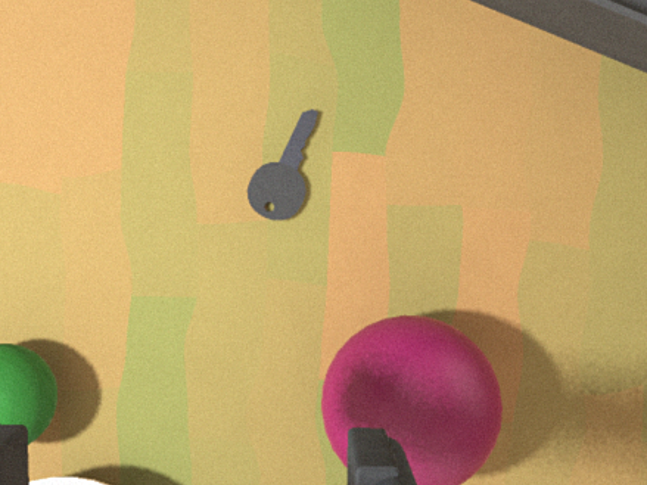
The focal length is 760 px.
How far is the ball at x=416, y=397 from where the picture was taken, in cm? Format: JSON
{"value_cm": 25.4}
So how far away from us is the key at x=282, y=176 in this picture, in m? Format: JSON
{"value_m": 0.309}
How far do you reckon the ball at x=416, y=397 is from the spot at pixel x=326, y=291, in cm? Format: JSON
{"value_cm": 7.6}
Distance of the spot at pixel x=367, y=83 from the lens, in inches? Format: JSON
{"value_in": 12.3}
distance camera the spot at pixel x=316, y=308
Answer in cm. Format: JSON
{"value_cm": 31.6}
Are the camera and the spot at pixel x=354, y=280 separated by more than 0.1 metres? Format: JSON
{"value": true}
